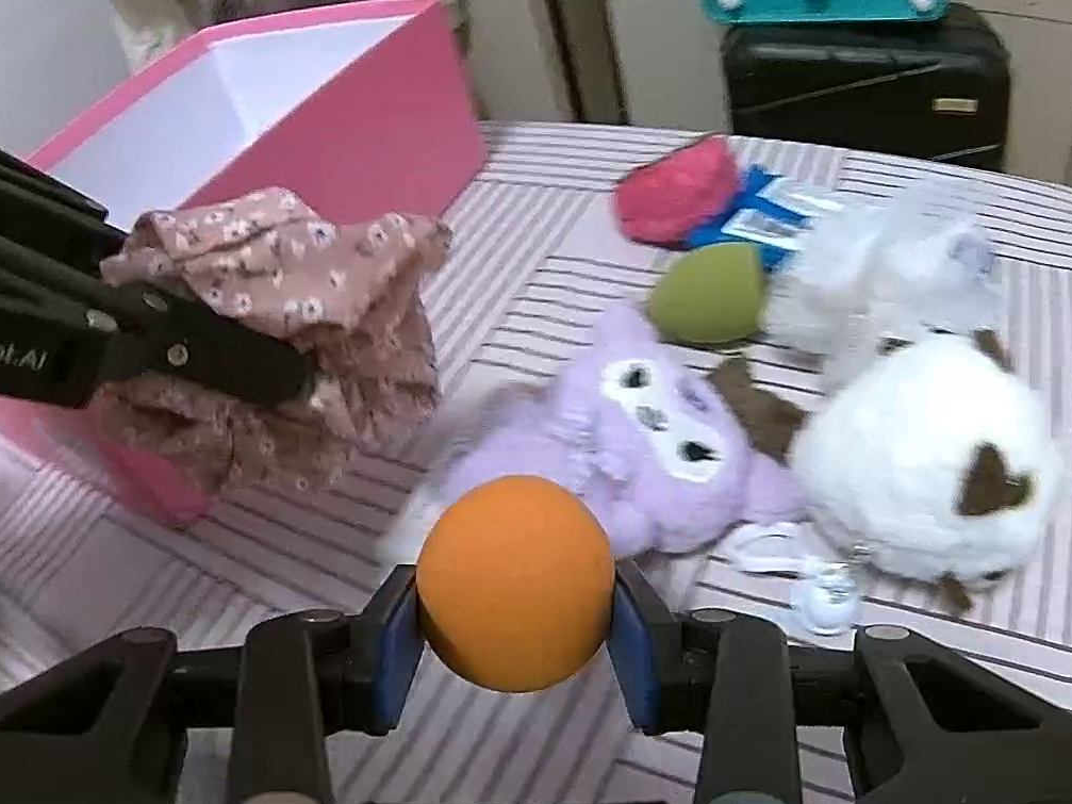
Suppose the image is mirrored across its horizontal midline. Is the black suitcase at 894,87 then left or right of centre?
right
To set a sponge in the same half of the image as the white plush at 883,463, should the robot put it in the left or right half?
right
Which of the orange ball at 515,569 or the white plush at 883,463 would throw a shadow covering more area if both stood equally far from a single light?
the white plush
If someone accidentally deleted half the image and the black suitcase at 894,87 survived, which half went, right or left?
left
If the two objects switched spots, which would shift left in the camera's view, the orange ball at 515,569 or the white plush at 883,463?
the white plush
